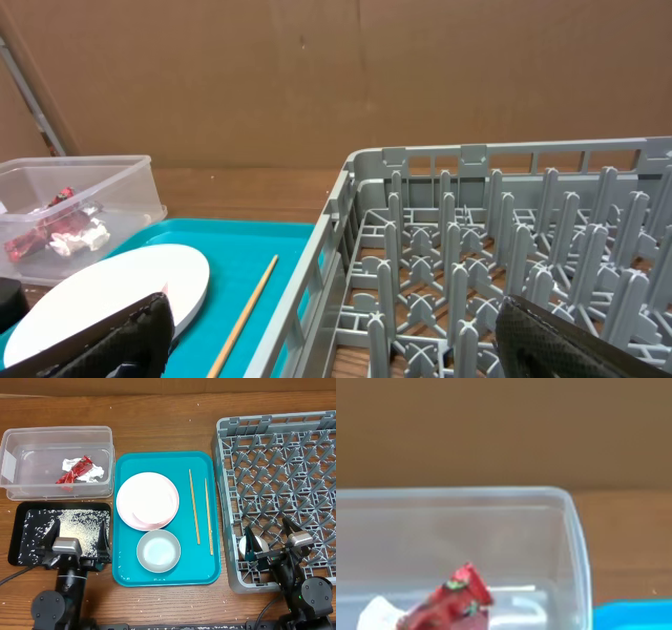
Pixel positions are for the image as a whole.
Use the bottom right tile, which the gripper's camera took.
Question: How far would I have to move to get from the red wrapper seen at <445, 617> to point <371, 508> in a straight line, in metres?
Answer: 0.122

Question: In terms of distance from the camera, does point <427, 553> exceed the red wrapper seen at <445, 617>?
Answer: Yes

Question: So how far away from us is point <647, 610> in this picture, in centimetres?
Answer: 45.3

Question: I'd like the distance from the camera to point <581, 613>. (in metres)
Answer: 0.318

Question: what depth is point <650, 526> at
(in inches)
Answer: 23.6

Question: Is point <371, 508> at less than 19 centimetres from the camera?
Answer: No

